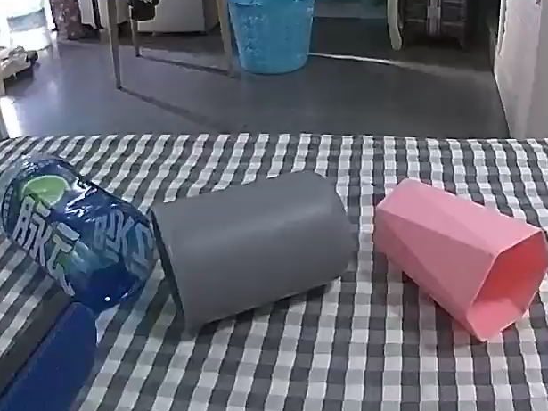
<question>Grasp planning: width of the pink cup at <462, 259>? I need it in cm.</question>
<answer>About 5.8 cm</answer>
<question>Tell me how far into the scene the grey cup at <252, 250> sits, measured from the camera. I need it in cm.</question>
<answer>About 28.3 cm</answer>
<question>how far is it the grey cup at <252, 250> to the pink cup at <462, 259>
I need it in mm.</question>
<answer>About 109 mm</answer>
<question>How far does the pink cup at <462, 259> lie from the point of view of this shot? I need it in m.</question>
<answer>About 0.274 m</answer>
